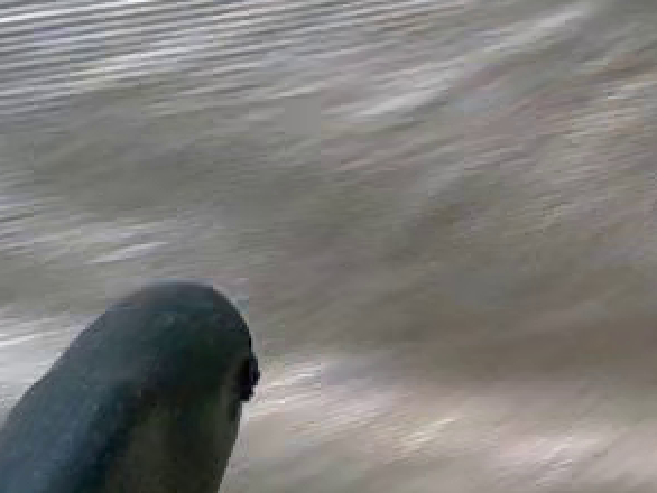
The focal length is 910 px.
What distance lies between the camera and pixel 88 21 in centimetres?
17.0

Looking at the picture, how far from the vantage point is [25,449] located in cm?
7.0

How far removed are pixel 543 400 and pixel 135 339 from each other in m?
0.149

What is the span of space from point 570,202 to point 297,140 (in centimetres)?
6.0

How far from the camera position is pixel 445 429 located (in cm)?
21.5

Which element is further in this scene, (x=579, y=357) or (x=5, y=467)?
(x=579, y=357)

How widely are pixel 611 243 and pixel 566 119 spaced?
0.032 meters

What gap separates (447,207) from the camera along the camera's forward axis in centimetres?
18.8

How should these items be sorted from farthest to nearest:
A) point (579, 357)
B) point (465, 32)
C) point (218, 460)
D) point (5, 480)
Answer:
point (579, 357)
point (465, 32)
point (218, 460)
point (5, 480)

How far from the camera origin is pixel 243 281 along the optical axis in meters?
0.195

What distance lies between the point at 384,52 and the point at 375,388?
0.258 feet

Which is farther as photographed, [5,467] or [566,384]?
[566,384]

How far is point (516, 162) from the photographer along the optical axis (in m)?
0.184

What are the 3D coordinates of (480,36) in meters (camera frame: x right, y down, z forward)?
(0.030, -0.041, 0.172)

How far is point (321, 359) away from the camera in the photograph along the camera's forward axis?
0.671 feet

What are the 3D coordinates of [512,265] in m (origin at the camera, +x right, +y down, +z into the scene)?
(0.041, 0.004, 0.196)

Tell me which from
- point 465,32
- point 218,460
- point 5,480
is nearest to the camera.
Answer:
point 5,480

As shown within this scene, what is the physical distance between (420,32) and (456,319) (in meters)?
0.066

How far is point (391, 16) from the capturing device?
0.170 m

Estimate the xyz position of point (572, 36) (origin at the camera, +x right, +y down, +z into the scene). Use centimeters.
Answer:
(4.8, -4.1, 17.2)

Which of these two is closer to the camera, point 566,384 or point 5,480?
point 5,480

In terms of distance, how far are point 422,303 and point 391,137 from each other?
0.041 meters

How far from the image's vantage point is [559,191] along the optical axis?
188 mm
